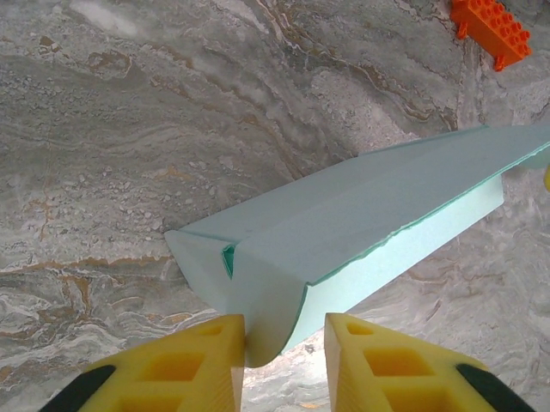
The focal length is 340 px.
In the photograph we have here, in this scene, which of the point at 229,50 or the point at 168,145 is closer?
the point at 168,145

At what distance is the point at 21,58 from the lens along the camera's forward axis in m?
0.168

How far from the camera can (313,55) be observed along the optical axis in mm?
250

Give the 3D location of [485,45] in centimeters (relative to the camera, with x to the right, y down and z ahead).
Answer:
(21.3, -16.8, 34.6)

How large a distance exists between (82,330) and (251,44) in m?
0.201

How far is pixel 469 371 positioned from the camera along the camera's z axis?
60 mm

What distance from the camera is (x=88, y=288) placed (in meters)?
0.176

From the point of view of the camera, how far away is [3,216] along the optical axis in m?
0.161

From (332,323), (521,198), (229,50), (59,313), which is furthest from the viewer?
(521,198)

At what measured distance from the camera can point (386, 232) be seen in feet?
0.309

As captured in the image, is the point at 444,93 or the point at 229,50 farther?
the point at 444,93

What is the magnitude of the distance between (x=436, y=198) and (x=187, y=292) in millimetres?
148

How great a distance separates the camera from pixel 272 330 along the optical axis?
9.0 centimetres

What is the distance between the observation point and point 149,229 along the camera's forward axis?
0.629ft

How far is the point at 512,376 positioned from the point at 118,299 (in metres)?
0.383

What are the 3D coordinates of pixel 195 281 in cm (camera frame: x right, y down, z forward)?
(-4.4, 3.9, 17.7)

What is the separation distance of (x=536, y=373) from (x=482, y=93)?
0.305 m
